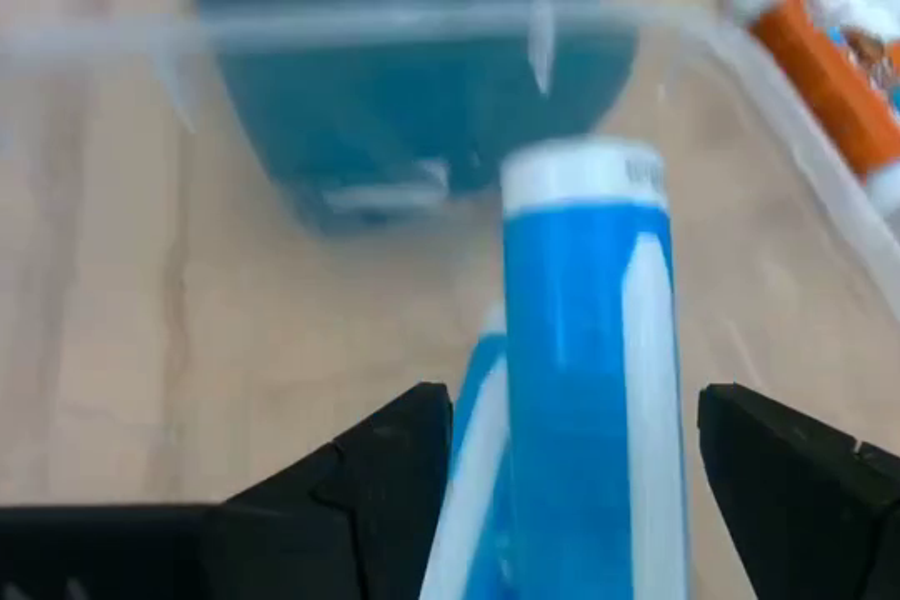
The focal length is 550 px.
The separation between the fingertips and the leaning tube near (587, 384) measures 0.4 cm.
